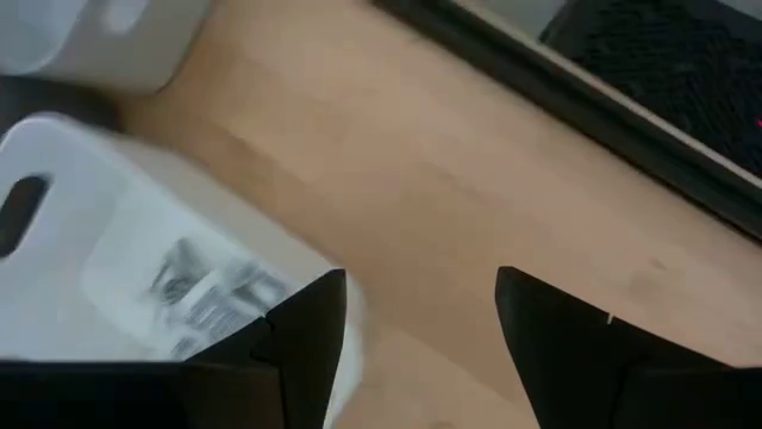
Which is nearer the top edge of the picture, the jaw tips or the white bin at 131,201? The white bin at 131,201
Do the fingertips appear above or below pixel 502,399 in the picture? Above
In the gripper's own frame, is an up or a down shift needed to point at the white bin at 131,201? Down
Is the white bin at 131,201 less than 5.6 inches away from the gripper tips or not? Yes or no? No
